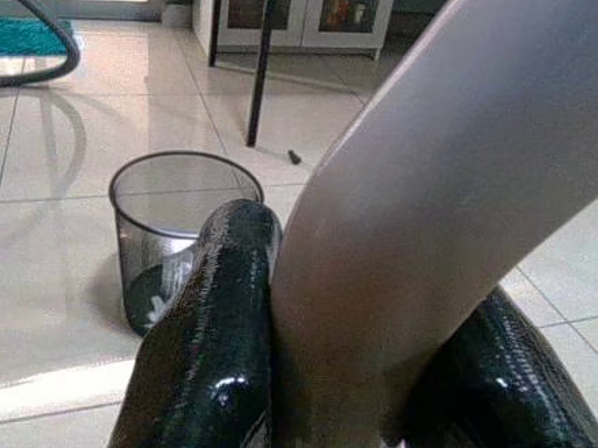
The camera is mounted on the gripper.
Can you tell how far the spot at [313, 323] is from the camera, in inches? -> 2.4 inches
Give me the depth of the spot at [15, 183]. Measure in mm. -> 1147 millimeters
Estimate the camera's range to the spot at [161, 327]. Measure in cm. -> 6.1 centimeters
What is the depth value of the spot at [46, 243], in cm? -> 102.9 centimeters
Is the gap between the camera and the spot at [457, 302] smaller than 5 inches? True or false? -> True
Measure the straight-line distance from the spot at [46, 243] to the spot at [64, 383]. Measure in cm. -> 31.2 centimeters
